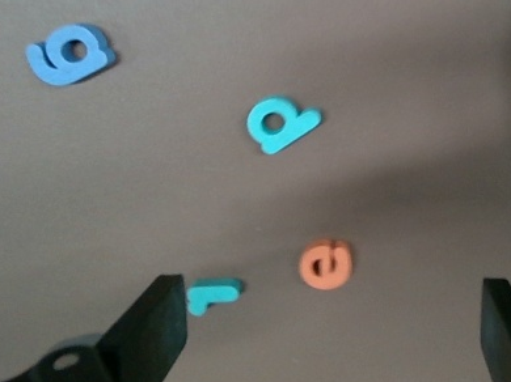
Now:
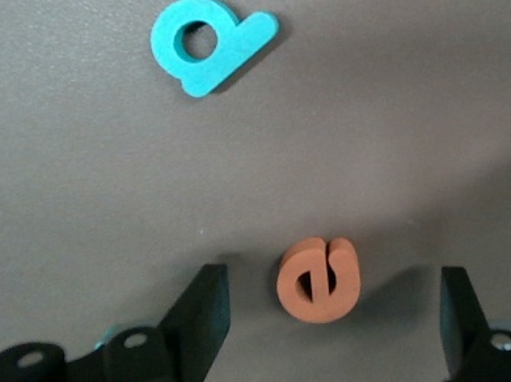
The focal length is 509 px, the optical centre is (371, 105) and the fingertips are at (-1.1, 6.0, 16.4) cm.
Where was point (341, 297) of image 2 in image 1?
[339, 274]
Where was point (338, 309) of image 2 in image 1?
[337, 281]
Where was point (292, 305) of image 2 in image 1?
[309, 278]
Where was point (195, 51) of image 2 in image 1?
[271, 129]
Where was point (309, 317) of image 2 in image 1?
[319, 286]
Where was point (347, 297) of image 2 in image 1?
[343, 275]
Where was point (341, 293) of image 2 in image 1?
[339, 272]
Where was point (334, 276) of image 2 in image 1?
[335, 262]
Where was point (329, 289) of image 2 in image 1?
[332, 270]
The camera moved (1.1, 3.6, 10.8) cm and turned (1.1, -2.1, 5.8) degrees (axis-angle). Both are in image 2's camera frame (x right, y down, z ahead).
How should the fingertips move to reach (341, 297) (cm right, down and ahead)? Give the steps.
In image 1: (339, 274)
Lens distortion: small
Without the rotation = (339, 274) rotated by (-1.1, 2.1, -5.8) degrees = (375, 286)
Shift in x = 375 - 341 = 34 px
Pixels from centre = 375 - 371 = 4 px
Depth = (focal length × move right - pixels from centre × move ahead) / shift = (509 × 1.1 - 4 × 10.8) / 34 = (559.9 - 43.2) / 34 = 516.7 / 34 = 15.2 cm
Right of the camera = (x - centre x) × depth / focal length = (341 - 371) × 15.2 / 509 = -0.9 cm
Down from the camera = (y - centre y) × depth / focal length = (297 - 105) × 15.2 / 509 = 5.7 cm
Offset = (right, down, depth) - fingertips = (-0.9, 5.7, 15.2) - (-1.1, 6.0, 16.4) = (0.2, -0.3, -1.2) cm
Between the fingers? yes
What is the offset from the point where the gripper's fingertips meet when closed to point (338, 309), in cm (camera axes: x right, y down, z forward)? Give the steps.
In image 1: (337, 281)
Lens distortion: small
Without the rotation = (337, 281) rotated by (-1.1, 2.1, -5.8) degrees = (374, 293)
Shift in x = 374 - 338 = 36 px
Pixels from centre = 374 - 371 = 3 px
Depth = (focal length × move right - pixels from centre × move ahead) / shift = (509 × 1.1 - 3 × 10.8) / 36 = (559.9 - 32.4) / 36 = 527.5 / 36 = 14.7 cm
Right of the camera = (x - centre x) × depth / focal length = (338 - 371) × 14.7 / 509 = -1.0 cm
Down from the camera = (y - centre y) × depth / focal length = (309 - 105) × 14.7 / 509 = 5.9 cm
Offset = (right, down, depth) - fingertips = (-1.0, 5.9, 14.7) - (-1.1, 6.0, 16.4) = (0.1, -0.1, -1.7) cm
Between the fingers? yes
